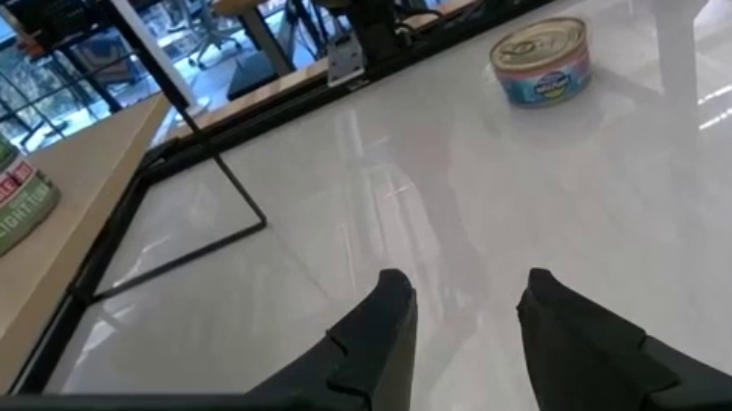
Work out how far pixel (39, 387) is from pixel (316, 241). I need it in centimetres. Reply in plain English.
The distance of pixel (39, 387) from pixel (316, 241) is about 26.3 centimetres.

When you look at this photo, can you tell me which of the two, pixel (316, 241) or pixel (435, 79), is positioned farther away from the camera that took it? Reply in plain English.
Out of pixel (316, 241) and pixel (435, 79), the one further from the camera is pixel (435, 79).

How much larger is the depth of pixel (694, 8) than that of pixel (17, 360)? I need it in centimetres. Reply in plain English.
Pixel (694, 8) is more remote from the camera than pixel (17, 360) by 22.8 centimetres.

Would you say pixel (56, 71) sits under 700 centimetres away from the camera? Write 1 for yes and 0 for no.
1

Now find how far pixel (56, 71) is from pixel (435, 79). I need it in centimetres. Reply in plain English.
The real-world distance between pixel (435, 79) and pixel (56, 71) is approximately 413.0 centimetres.

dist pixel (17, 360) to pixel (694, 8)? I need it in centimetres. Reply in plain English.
Between pixel (17, 360) and pixel (694, 8), the distance is 55.9 centimetres.

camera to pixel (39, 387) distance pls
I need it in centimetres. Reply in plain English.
The distance from the camera to pixel (39, 387) is 44.7 centimetres.

